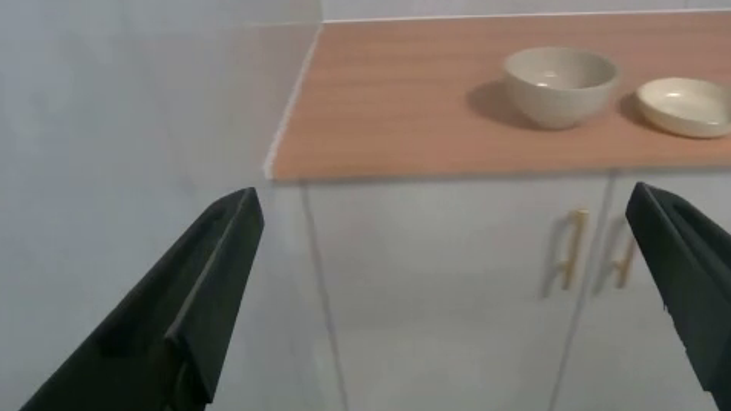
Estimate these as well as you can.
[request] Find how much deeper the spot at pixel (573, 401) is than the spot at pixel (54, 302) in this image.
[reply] 65.0 centimetres
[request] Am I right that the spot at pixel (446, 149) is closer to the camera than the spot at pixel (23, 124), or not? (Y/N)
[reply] N
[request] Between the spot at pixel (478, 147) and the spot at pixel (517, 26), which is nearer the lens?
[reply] the spot at pixel (478, 147)
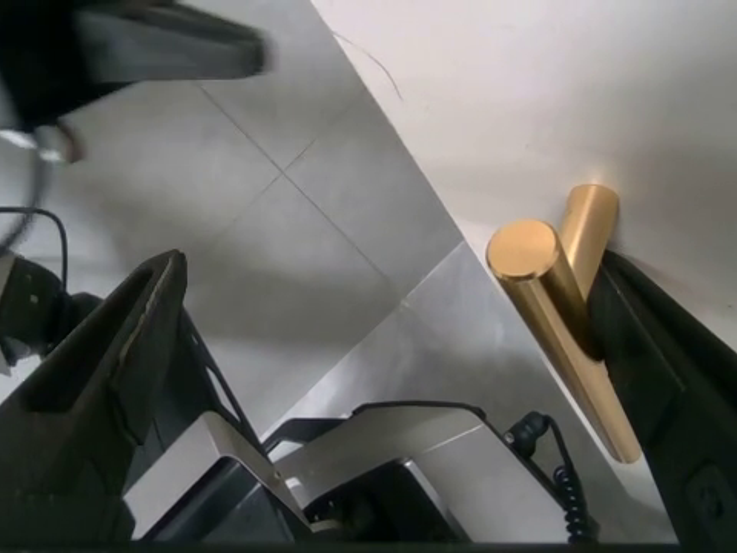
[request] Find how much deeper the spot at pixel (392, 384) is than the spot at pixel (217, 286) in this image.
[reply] 21.8 centimetres
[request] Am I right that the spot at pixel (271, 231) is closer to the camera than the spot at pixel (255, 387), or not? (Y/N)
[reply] Y
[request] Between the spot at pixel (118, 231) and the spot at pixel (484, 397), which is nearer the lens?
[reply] the spot at pixel (118, 231)
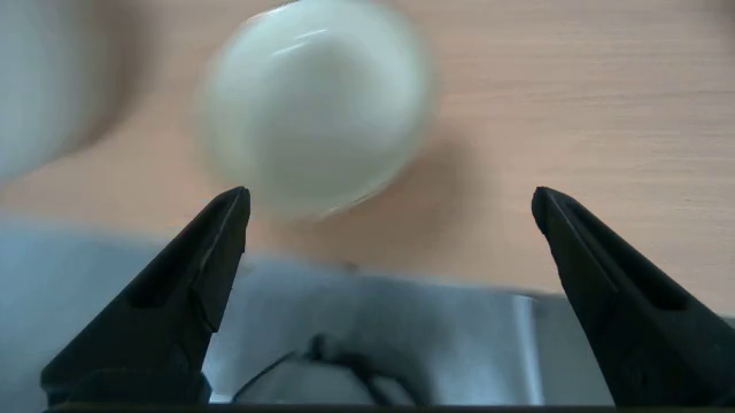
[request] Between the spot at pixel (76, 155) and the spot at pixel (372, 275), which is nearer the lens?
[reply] the spot at pixel (372, 275)
